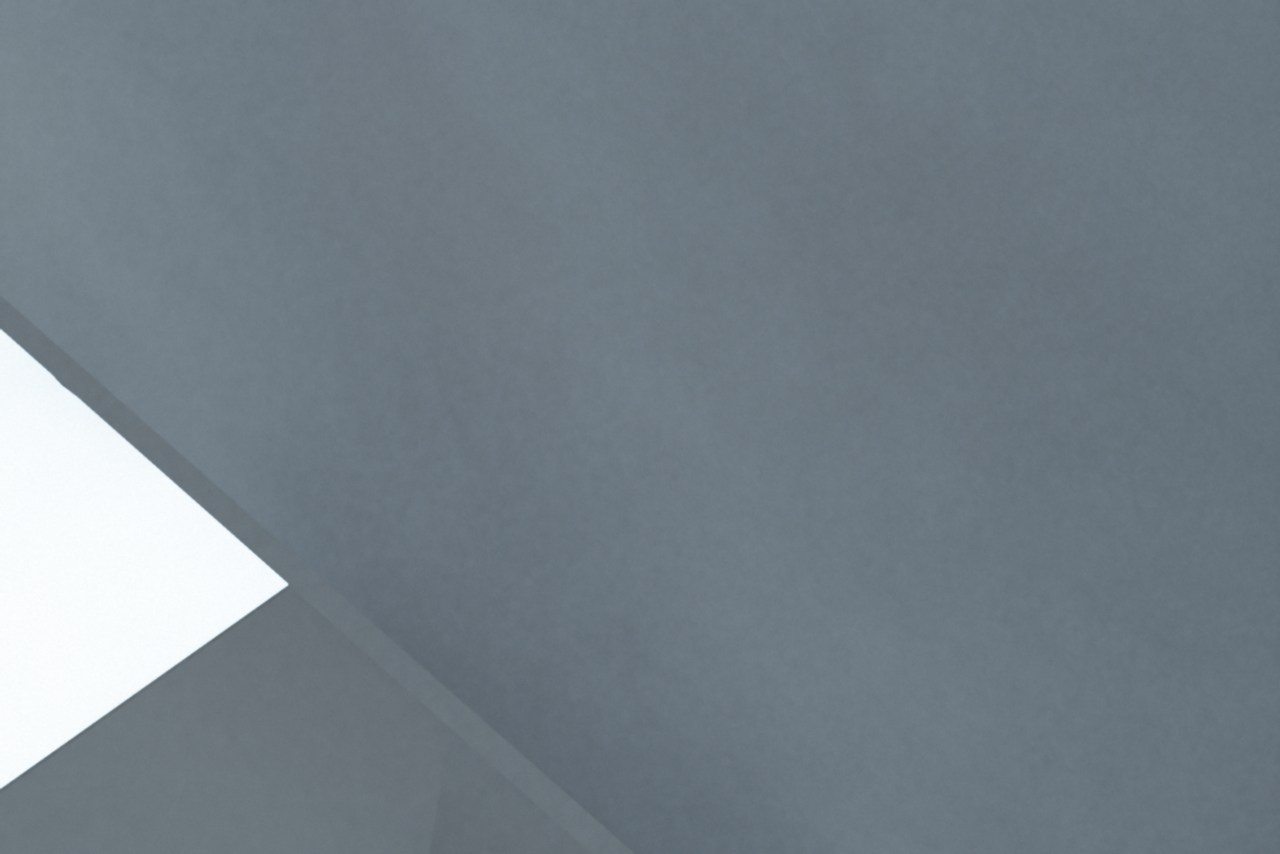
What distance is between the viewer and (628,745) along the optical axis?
621 millimetres

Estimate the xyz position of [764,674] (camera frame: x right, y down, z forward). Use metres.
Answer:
(0.020, 0.040, 0.579)

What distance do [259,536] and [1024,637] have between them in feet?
0.655

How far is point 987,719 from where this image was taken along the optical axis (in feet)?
1.780

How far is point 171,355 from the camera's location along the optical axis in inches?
26.18

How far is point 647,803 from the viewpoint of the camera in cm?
62.6

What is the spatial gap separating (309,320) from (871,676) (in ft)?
0.418

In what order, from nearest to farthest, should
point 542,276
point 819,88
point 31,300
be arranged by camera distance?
point 819,88 → point 542,276 → point 31,300

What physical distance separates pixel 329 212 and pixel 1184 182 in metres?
0.190

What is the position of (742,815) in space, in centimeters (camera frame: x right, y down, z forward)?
(1.7, 6.6, 60.6)

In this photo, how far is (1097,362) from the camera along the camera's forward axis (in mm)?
483

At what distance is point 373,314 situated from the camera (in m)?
0.607

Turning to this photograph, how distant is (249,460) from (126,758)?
116mm

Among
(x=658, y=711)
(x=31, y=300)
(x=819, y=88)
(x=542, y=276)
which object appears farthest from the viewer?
(x=31, y=300)

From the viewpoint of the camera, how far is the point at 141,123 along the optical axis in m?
0.629

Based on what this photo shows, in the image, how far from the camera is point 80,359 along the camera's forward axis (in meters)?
0.692

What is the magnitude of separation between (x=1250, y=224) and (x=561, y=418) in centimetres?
16.3

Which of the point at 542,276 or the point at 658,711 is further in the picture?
the point at 658,711

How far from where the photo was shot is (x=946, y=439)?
1.688 ft

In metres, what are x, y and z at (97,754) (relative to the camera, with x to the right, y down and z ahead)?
(-0.114, 0.069, 0.754)

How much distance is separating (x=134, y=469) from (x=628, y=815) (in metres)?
0.223

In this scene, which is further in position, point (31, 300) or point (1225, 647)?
point (31, 300)
